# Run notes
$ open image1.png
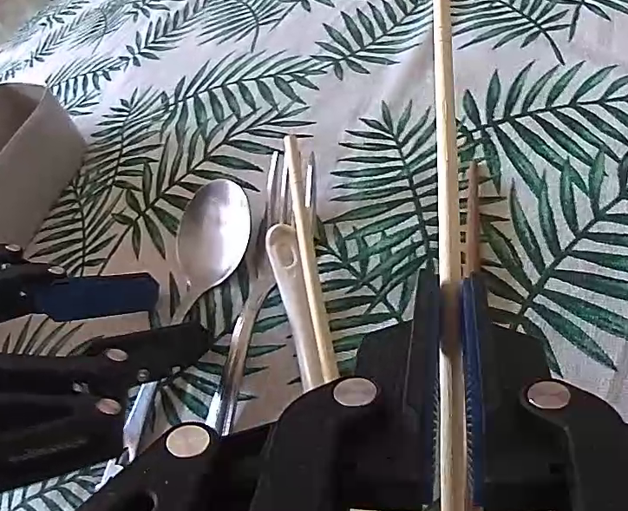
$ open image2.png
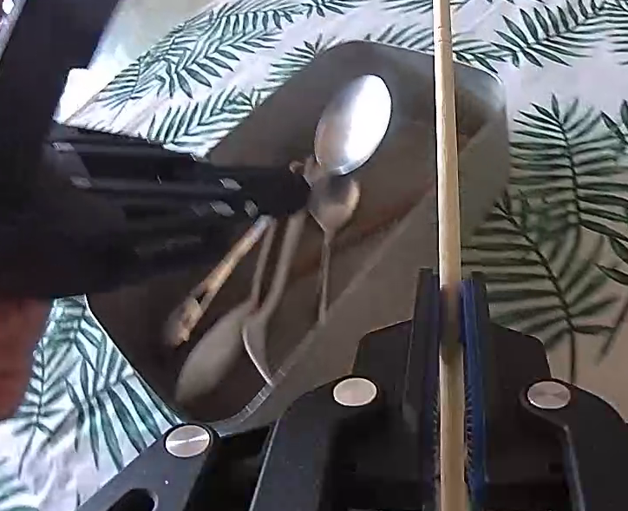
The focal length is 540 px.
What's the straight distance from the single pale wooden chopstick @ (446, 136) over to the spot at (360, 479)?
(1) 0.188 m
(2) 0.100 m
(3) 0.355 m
(2)
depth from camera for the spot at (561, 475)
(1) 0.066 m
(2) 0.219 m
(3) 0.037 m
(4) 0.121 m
(1)
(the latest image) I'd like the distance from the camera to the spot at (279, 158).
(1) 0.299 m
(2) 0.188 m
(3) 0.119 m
(1)
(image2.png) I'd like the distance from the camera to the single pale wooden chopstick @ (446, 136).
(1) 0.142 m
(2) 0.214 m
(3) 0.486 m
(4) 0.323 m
(1)
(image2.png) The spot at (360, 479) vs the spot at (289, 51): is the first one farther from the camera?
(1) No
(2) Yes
(1)
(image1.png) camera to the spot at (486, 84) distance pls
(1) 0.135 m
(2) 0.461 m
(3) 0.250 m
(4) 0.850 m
(3)
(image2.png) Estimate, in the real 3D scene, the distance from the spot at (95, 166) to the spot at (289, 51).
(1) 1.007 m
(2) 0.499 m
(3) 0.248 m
(3)
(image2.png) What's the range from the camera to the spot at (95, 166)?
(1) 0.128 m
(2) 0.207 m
(2)
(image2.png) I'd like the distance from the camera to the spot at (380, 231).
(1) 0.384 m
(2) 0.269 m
(2)
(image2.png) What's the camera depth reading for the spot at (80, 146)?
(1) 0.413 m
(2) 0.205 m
(2)
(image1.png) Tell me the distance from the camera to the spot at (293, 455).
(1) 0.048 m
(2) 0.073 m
(2)
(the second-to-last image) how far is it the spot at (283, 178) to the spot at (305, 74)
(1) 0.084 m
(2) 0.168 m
(1)
